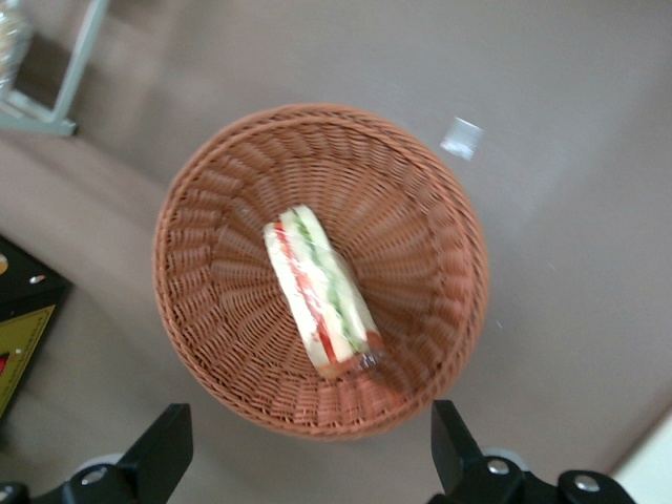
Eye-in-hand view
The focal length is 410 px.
From the look of it, the basket at 201,336 is 39.5 cm from the camera.
The sandwich at 316,297 is at a depth of 30.8 cm.
Measured from the camera, the closer of pixel 306,24 and pixel 450,433 is pixel 450,433.
Of the pair pixel 583,361 and pixel 98,487, the one farther out is pixel 583,361.
Along the camera's viewing axis, pixel 494,177 is 36.8 cm out.
The estimated depth of pixel 274,338 from the camera is 40.9 cm.
